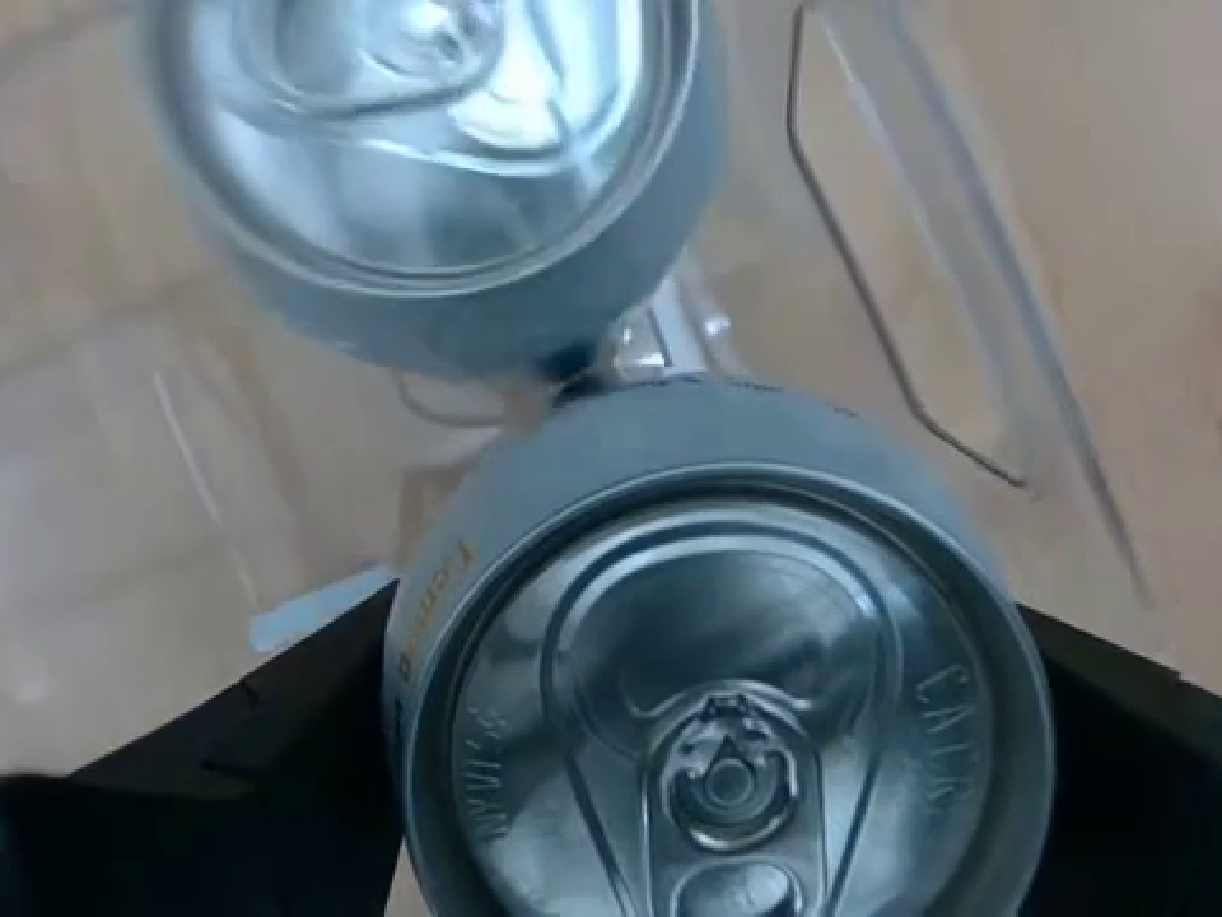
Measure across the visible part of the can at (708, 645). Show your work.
Real size ≈ 5.7 cm
Edge pixels: (388, 644), (1032, 648)
Apparent size = √((1032 - 388)² + (648 - 644)²) = 644 px
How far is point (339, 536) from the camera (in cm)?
20.9
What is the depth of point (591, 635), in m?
0.066
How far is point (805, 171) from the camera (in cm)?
20.7
